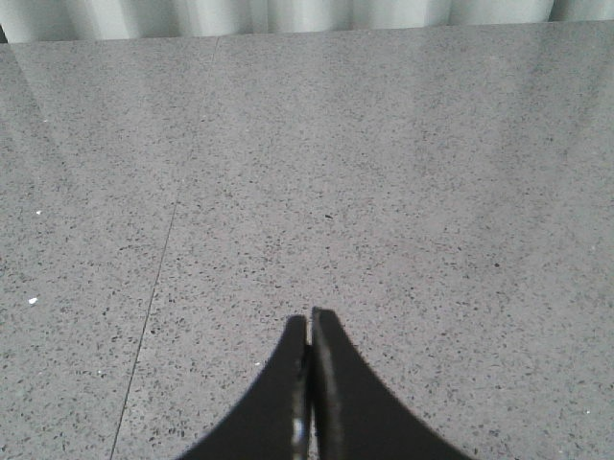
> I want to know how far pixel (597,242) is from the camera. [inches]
14
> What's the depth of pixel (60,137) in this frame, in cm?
46
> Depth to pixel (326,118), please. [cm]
47
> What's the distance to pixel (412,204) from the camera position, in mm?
378
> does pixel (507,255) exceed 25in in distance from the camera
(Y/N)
N
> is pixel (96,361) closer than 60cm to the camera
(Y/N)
Y
